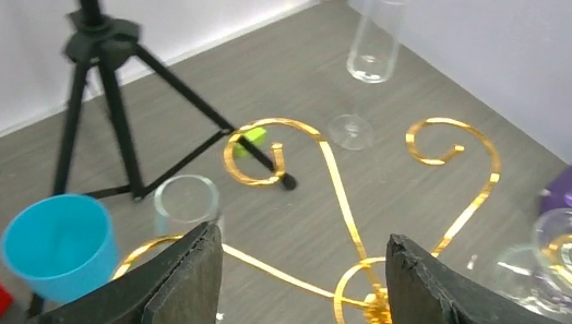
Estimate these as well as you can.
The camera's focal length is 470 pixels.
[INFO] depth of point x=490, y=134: 77 cm
